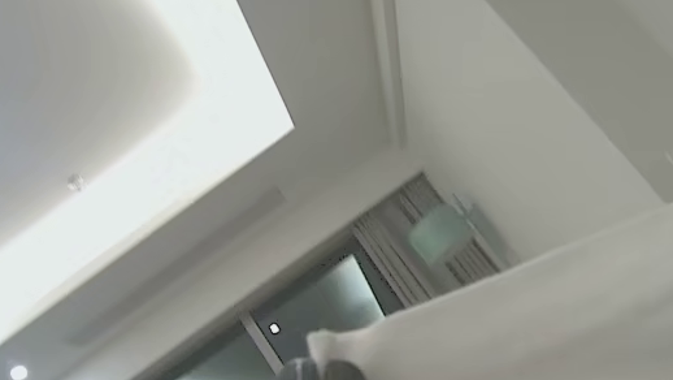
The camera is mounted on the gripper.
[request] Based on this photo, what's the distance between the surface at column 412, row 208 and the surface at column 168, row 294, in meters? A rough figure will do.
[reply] I get 1.62m.
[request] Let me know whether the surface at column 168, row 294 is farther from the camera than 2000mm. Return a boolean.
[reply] true
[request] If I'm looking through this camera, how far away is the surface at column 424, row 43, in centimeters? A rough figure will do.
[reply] The surface at column 424, row 43 sits about 278cm away.
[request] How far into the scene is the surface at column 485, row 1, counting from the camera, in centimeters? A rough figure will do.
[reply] Close to 212cm.
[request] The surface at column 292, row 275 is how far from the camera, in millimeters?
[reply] 4057mm from the camera.
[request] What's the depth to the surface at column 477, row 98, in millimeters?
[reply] The camera is 2606mm from the surface at column 477, row 98.
